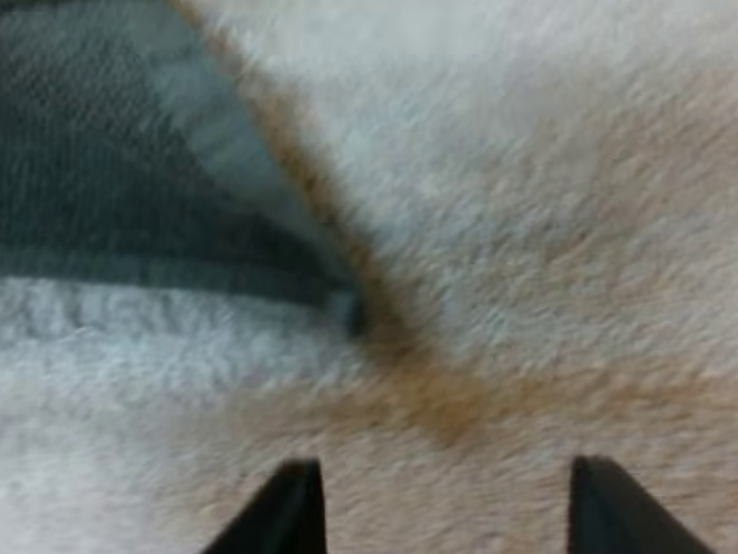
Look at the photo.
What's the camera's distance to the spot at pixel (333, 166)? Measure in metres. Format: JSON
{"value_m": 0.185}
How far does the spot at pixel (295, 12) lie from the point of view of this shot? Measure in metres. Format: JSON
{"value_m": 0.186}
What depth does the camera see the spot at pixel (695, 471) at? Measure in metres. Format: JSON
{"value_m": 0.182}
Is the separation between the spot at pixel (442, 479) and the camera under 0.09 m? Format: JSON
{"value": false}
